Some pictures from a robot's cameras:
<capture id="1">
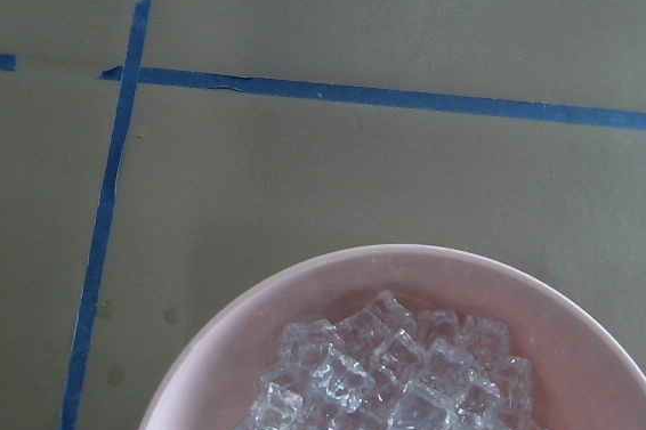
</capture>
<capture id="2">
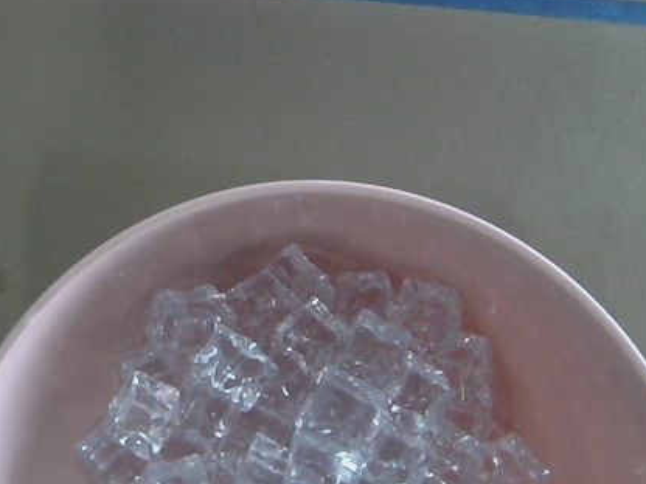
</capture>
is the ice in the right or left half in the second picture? left
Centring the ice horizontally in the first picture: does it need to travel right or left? left
